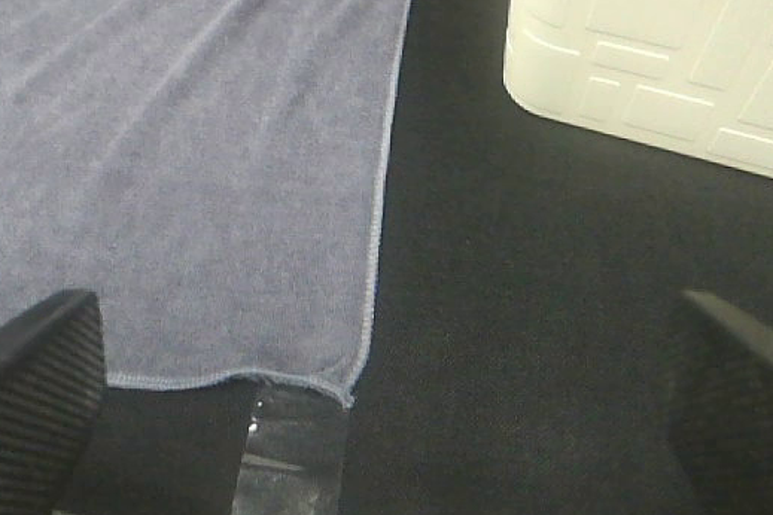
What's the fingertip-to-target distance if the target is the greyish-lavender towel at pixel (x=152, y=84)?
A: 37.3 cm
B: 22.6 cm
A
How far past the fingertips, in the pointing direction, is the white bin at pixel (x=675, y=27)?
A: 17.3 cm
B: 12.0 cm
C: 25.0 cm
C
so is the white bin left of the tool tip or what
A: No
B: Yes
A
